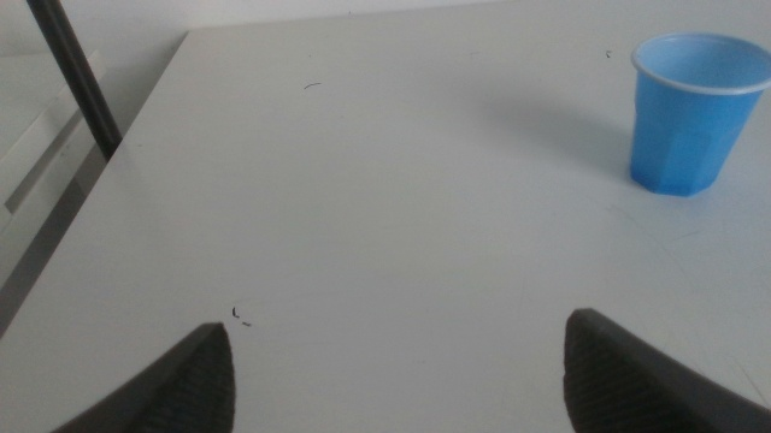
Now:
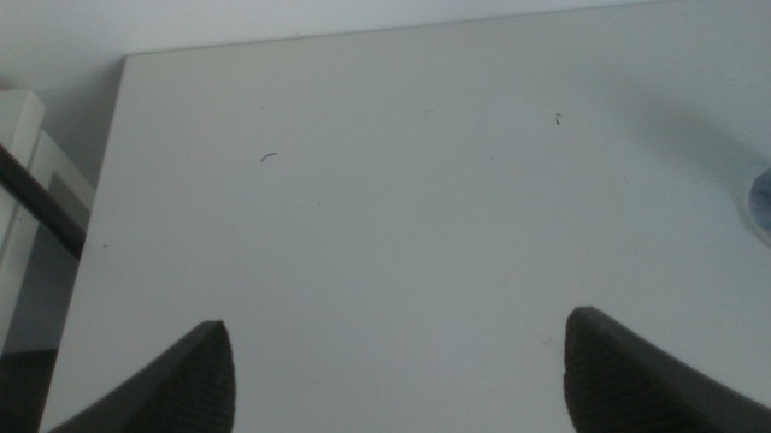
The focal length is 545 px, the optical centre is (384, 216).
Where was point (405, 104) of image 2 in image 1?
[449, 50]
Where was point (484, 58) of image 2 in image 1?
[527, 21]
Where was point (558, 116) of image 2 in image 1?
[605, 53]
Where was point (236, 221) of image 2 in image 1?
[277, 127]
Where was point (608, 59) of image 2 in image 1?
[652, 19]
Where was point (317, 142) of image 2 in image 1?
[361, 76]
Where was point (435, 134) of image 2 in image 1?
[479, 67]
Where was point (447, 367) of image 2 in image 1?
[498, 225]
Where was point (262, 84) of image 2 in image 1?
[311, 44]
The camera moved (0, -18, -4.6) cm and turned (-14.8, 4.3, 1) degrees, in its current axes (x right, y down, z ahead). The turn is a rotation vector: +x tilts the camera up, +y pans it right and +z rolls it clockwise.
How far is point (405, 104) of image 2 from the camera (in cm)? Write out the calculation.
Same point in image 1: (449, 50)
Lens distortion: small
Corrected for the turn = (449, 50) rotated by (14.8, -4.3, -1) degrees = (408, -120)
Shift in y = -120 - 104 = -224 px
Pixels from centre = -120 - 216 = -336 px
Depth = (focal length * move down - pixels from centre * move ahead) / shift = (545 * (-18) - (-336) * (-4.6)) / (-224) = (-9810 - 1545.6) / (-224) = -11355.6 / (-224) = 50.7 cm
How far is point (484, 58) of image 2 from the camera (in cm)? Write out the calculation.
Same point in image 1: (527, 21)
Lens distortion: small
Corrected for the turn = (527, 21) rotated by (14.8, -4.3, -1) degrees = (496, -155)
Shift in y = -155 - 58 = -213 px
Pixels from centre = -155 - 216 = -371 px
Depth = (focal length * move down - pixels from centre * move ahead) / shift = (545 * (-18) - (-371) * (-4.6)) / (-213) = (-9810 - 1706.6) / (-213) = -11516.6 / (-213) = 54.1 cm
